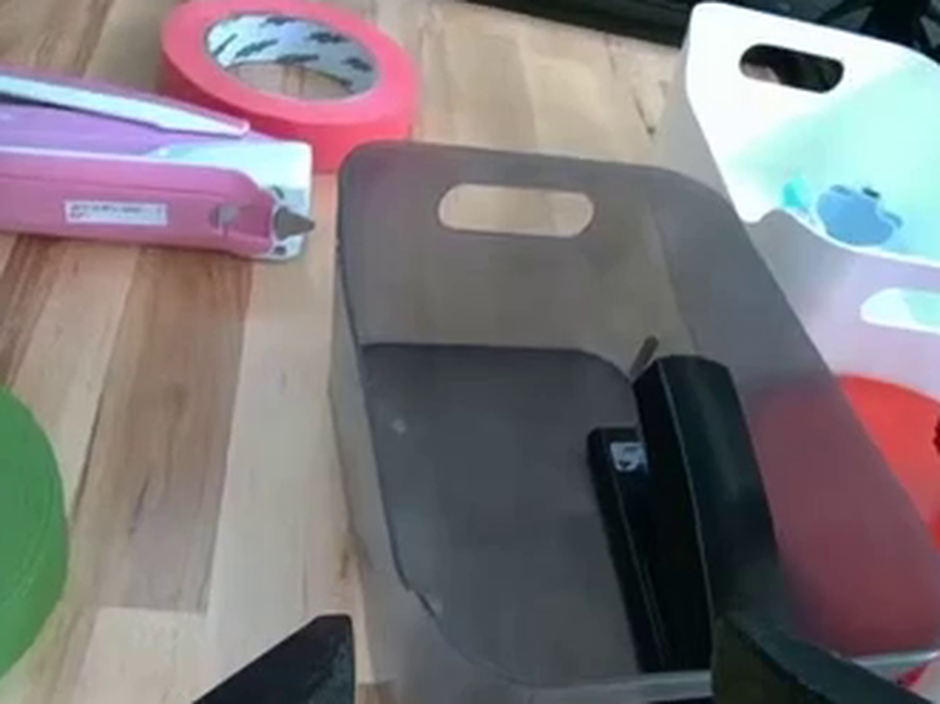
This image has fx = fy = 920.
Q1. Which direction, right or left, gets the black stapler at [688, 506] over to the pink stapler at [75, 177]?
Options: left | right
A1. left

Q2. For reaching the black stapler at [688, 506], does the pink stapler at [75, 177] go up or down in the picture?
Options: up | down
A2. down

